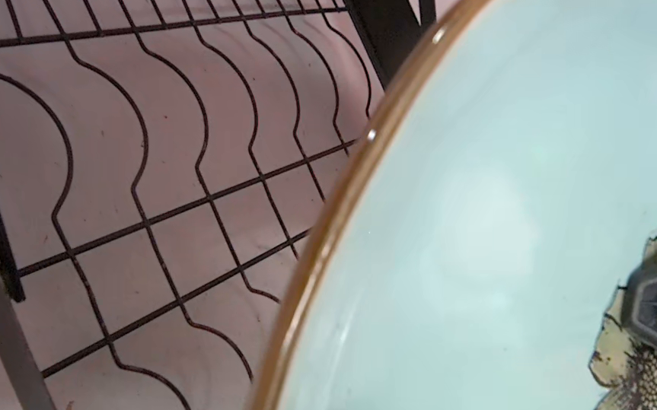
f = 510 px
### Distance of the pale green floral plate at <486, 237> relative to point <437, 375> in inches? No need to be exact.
Measured point to point, point <437, 375> and the pale green floral plate at <486, 237> are 1 in apart.

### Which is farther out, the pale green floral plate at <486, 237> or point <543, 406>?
Of the pale green floral plate at <486, 237> and point <543, 406>, the one sitting further away is point <543, 406>.

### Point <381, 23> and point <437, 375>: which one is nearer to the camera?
Between point <437, 375> and point <381, 23>, the nearer to the camera turns out to be point <437, 375>.

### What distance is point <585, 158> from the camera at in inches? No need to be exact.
From the viewpoint of this photo, point <585, 158> is 5 in away.

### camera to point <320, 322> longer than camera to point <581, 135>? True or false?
False

